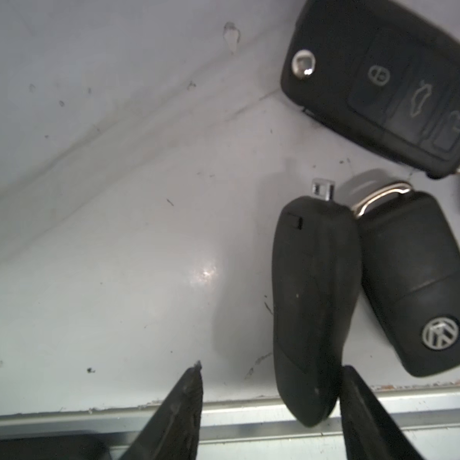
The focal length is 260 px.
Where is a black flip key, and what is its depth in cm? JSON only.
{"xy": [419, 279], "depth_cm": 8.5}
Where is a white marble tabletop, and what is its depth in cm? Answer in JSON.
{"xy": [64, 239], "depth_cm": 9.9}
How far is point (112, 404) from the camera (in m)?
0.128
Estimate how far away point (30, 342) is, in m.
0.111
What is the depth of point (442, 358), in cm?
9.2
